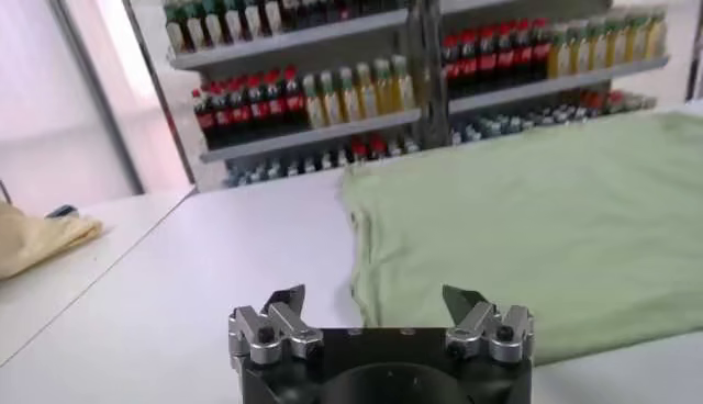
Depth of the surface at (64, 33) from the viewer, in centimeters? 161.5 cm
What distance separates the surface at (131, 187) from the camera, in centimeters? 188.3 cm
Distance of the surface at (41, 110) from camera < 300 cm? yes
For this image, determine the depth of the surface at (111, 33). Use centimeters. 169.1 cm
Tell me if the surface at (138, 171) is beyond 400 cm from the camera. no
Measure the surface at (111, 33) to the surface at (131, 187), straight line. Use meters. 0.744 m
